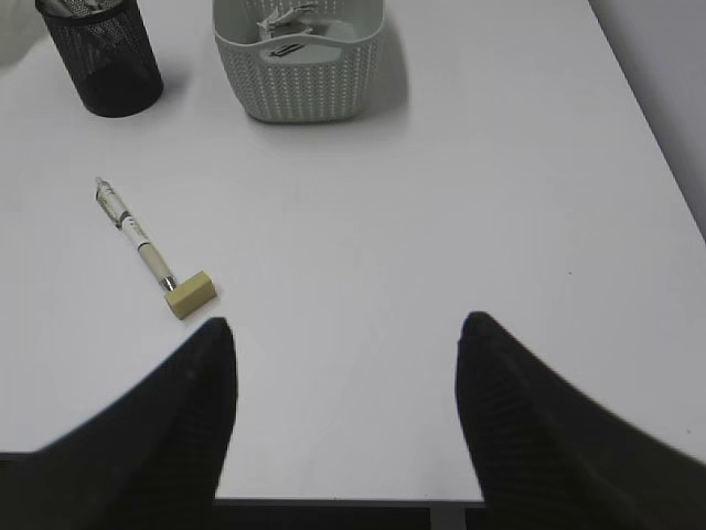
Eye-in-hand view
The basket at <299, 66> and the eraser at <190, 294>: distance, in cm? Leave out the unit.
20.2
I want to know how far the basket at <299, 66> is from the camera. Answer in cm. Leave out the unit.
43.9
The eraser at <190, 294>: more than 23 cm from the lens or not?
Yes
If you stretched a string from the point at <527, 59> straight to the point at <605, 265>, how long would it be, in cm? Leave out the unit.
25.9
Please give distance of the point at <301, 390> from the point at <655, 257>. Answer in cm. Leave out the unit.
28.2
